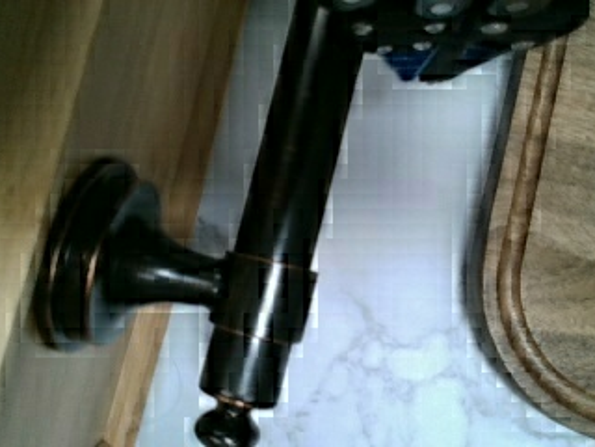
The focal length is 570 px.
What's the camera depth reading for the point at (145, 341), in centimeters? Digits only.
21.8
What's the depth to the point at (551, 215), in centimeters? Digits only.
22.0
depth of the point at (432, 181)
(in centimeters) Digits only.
23.4
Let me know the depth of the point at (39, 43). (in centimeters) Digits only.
10.9
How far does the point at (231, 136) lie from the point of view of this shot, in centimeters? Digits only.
23.7
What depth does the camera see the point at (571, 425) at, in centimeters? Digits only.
21.5
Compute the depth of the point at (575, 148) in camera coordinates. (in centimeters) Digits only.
22.1
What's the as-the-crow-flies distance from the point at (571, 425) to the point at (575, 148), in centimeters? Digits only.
10.5
